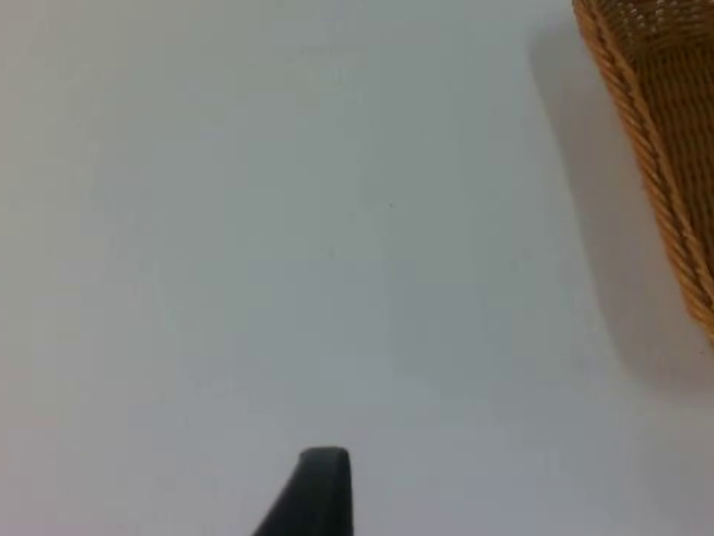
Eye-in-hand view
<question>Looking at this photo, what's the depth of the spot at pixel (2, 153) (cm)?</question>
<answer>The spot at pixel (2, 153) sits about 59.8 cm away.</answer>
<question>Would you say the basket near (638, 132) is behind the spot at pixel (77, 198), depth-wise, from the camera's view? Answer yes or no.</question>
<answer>No.</answer>
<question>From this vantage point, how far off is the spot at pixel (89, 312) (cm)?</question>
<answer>Roughly 50.8 cm from the viewpoint.</answer>
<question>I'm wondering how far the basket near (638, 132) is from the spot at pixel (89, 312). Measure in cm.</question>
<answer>Looks like 31.3 cm.</answer>
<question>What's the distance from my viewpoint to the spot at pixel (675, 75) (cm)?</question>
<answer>The depth is 59.2 cm.</answer>
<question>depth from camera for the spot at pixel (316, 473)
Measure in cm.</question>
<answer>Estimated at 13.8 cm.</answer>
